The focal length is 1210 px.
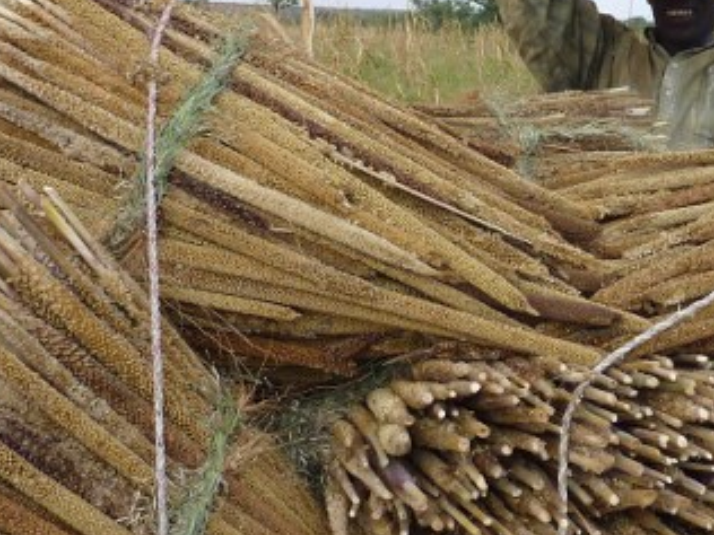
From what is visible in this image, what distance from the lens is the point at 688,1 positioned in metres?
2.91

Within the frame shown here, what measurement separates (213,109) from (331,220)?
0.75 feet

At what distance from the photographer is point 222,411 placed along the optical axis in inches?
62.7

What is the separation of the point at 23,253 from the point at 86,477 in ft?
0.88

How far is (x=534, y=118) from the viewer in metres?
2.27

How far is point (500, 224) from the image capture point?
66.8 inches

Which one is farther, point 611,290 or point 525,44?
point 525,44

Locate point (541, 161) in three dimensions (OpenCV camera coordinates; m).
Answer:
(0.32, -0.18, 2.09)

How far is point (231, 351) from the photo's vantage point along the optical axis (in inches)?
64.9

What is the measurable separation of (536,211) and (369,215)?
13.4 inches

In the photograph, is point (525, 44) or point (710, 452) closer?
point (710, 452)

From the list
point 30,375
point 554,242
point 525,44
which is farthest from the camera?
point 525,44

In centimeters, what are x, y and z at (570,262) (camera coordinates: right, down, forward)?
(31, -1, 172)

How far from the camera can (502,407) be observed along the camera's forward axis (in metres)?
1.53

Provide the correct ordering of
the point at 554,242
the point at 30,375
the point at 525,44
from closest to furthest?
the point at 30,375, the point at 554,242, the point at 525,44

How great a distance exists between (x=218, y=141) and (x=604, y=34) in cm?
196

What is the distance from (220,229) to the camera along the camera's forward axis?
62.2 inches

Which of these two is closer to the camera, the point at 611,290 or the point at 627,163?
the point at 611,290

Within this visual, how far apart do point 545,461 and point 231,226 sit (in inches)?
19.6

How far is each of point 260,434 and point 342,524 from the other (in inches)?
6.1

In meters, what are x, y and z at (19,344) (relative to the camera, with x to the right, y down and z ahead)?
(-0.38, 0.08, 1.45)

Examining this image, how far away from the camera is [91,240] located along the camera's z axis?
5.04 feet

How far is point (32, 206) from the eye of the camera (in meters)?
1.56
